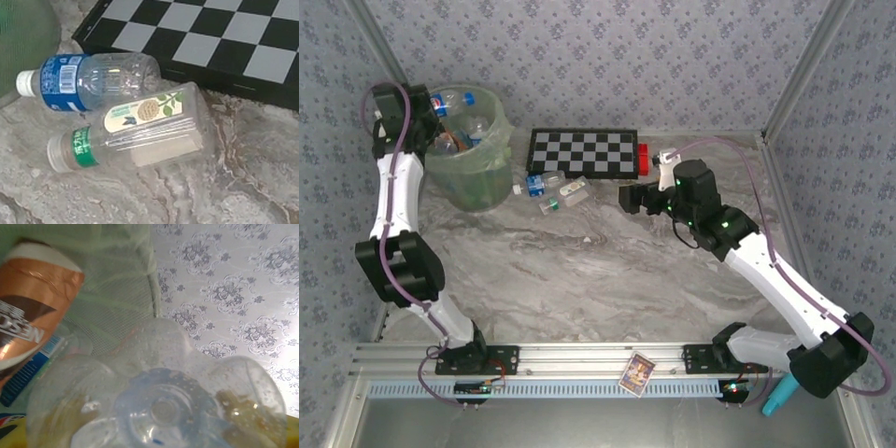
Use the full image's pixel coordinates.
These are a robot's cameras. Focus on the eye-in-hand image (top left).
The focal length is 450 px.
Operator: Find the distance between the blue-labelled bottle @ <93, 80> and the camera. (Unit: cm)
Robot: 46.1
Operator: How wide must the gripper open to fit around the blue-labelled bottle @ <93, 80>? (Unit: cm)
Robot: 6.0
Operator: Whats the length of the blue-labelled bottle @ <93, 80>
(Unit: cm)
Robot: 16.8
